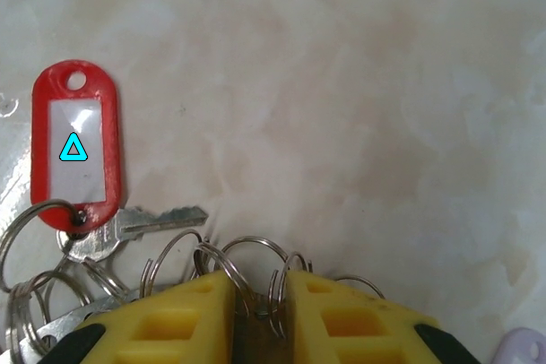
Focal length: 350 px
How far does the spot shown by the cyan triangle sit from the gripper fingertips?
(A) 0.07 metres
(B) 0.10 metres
(A) 0.07 metres
